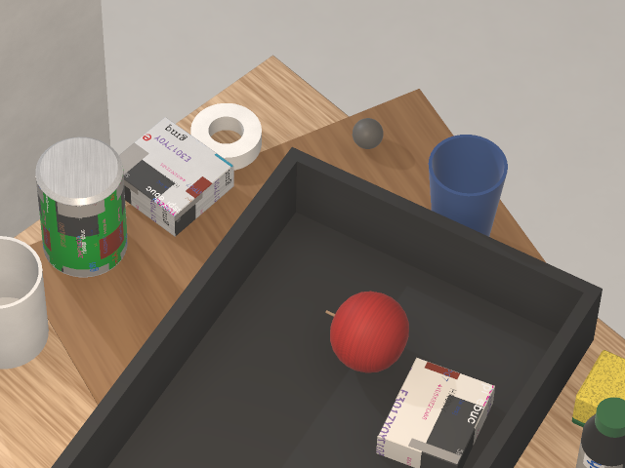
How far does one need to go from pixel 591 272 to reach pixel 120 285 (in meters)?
1.131

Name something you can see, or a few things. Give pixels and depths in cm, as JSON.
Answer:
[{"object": "ball", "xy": [367, 134], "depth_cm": 240.8}]

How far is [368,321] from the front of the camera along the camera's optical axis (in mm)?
2228

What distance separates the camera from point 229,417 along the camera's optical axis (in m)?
2.247

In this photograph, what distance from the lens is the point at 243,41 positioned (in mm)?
3561

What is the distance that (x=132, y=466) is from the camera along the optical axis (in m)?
2.216

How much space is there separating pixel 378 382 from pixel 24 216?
725 millimetres

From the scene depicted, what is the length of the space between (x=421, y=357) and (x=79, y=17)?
63.6 cm

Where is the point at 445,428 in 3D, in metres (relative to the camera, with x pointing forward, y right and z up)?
(2.211, 0.110, -0.160)

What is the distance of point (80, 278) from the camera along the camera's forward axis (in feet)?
7.662

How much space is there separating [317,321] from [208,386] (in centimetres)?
11.5

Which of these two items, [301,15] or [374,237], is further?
[301,15]

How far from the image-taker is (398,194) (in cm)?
239.8

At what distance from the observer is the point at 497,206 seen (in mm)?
2306

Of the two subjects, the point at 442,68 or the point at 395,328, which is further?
the point at 442,68

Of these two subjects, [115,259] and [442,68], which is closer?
[115,259]

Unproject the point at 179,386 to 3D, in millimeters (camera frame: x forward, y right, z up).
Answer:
(2265, -112, -129)

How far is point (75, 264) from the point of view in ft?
7.602
